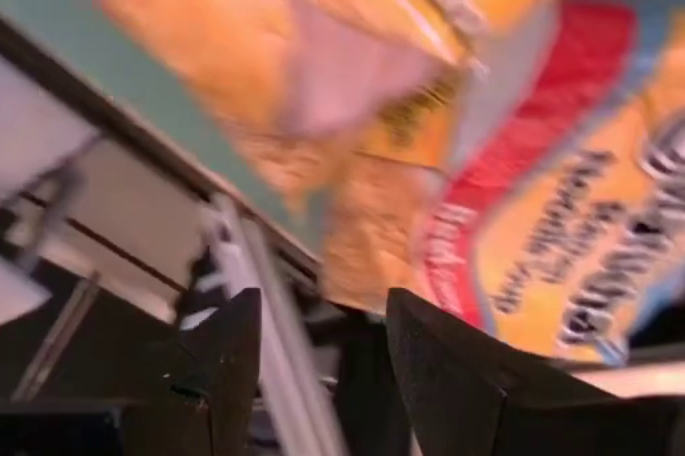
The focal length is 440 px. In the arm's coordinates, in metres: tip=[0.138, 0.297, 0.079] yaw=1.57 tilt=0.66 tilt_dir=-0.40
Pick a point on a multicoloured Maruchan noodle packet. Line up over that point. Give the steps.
Multicoloured Maruchan noodle packet: at (590, 266)
Where the gripper would land: (387, 125)
Gap right in the picture ≈ 0.072 m
Gap up in the picture ≈ -0.016 m
Picture right, in the arm's axes = (cos(yaw), sin(yaw)) = (cos(1.57), sin(1.57)) = (0.001, 1.000)
Picture up, in the arm's axes = (-sin(yaw), cos(yaw)) = (-1.000, 0.001)
Move = gap right * picture right + gap up * picture up = 0.072 * (0.001, 1.000) + (-0.016) * (-1.000, 0.001) = (0.016, 0.072) m
New position = tip + move = (0.138, 0.297) + (0.016, 0.072) = (0.154, 0.369) m
Length of the move = sqrt(0.016^2 + 0.072^2) = 0.074 m
Lined up before moving (within 0.02 m)? 0.074 >= 0.02, so no
